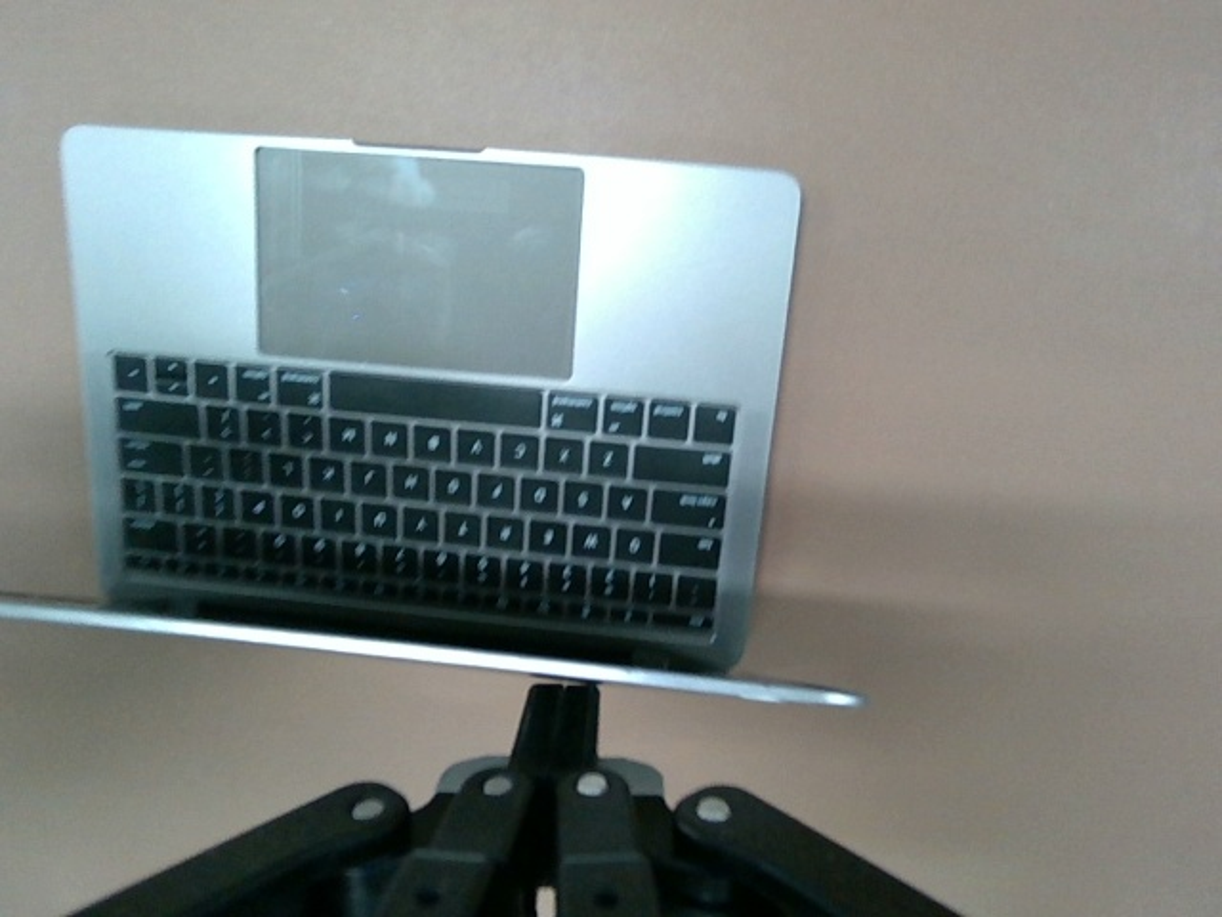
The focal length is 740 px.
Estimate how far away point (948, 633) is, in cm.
32.6
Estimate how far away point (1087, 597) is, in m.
0.318
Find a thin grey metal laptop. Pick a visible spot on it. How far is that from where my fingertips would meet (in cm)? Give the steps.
Where the fingertips would meet: pixel (567, 730), depth ≈ 16.4 cm
Thin grey metal laptop: pixel (430, 396), depth ≈ 31.2 cm
Forward = object depth - fingertip depth = 31.2 - 16.4 = 14.8 cm
Right of the fingertips ≈ -6.7 cm
Down from the fingertips ≈ -8.7 cm
Straight-line distance = √(forward² + right² + down²) = √(14.8² + (-6.7)² + (-8.7)²) = 18.4 cm
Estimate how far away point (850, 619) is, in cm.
32.8
